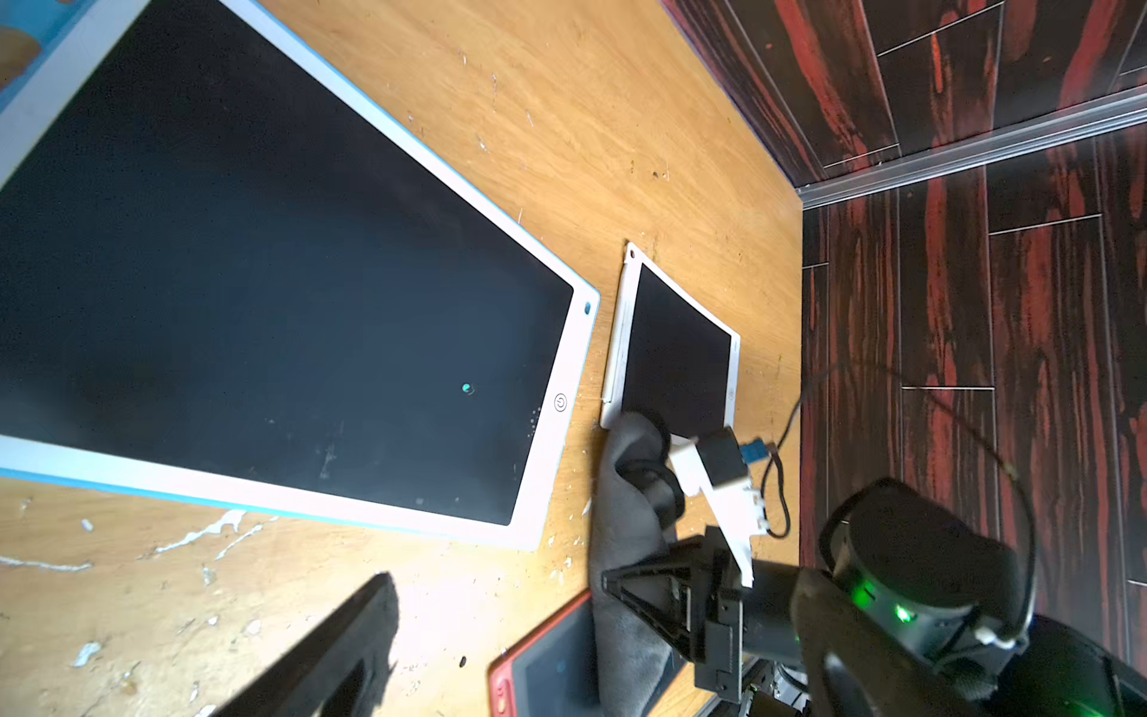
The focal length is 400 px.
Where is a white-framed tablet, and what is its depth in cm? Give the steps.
Pixel: (212, 481)
Edge pixels: (257, 510), (320, 57)
Apparent size = sqrt((320 - 257)**2 + (510 - 57)**2) = 457 px
Actual size ~ 20.1 cm
Distance = focal length * actual size / apparent size = 400 * 20.1 / 457 = 17.6 cm
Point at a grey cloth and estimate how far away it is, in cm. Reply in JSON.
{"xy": [627, 536], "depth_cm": 31.0}
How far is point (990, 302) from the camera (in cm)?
62.7
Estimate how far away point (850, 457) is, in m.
0.71
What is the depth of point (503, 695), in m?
0.26
